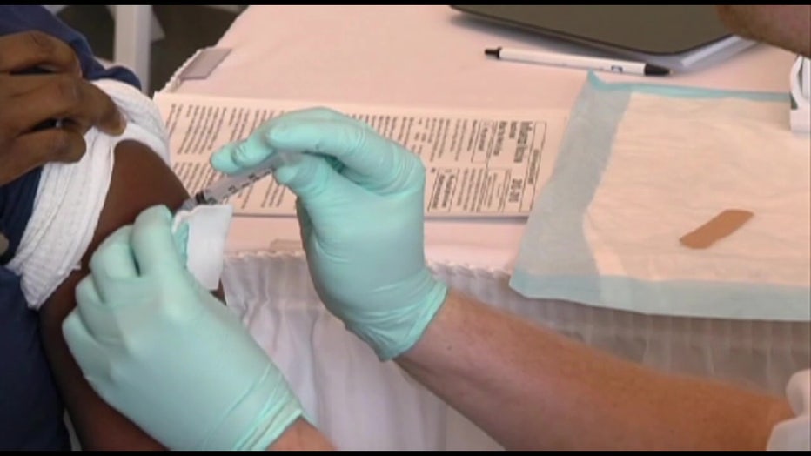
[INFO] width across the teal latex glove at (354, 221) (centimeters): 8.3
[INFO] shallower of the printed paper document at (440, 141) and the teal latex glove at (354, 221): teal latex glove
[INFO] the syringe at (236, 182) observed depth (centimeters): 105.7
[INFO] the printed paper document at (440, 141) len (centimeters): 28.2
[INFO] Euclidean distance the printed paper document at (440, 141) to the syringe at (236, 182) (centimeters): 27.3
